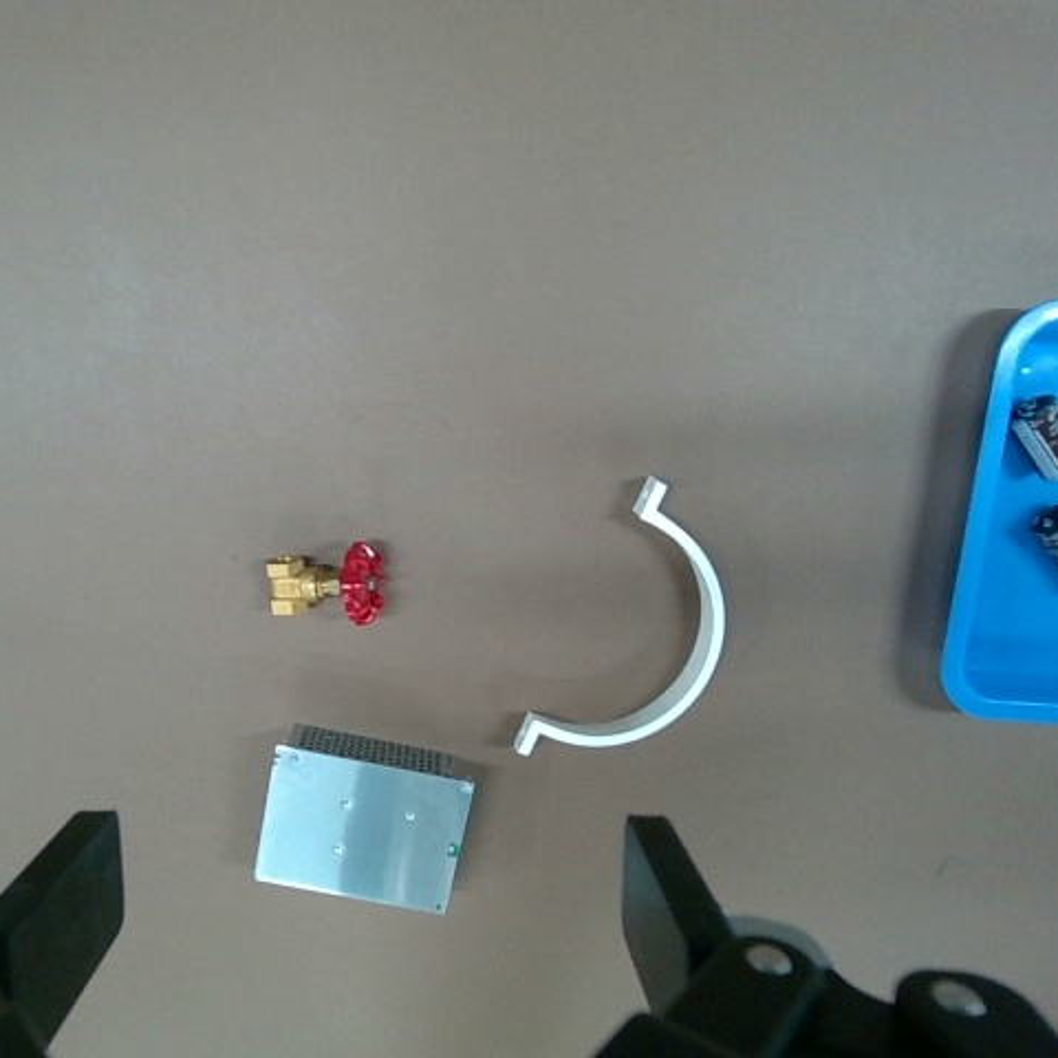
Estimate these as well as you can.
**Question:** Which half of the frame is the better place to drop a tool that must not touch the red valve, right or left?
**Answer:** Right

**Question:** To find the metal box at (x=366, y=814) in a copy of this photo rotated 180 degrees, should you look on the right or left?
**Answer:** Right

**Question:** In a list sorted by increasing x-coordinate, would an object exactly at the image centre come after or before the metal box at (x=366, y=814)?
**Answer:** After

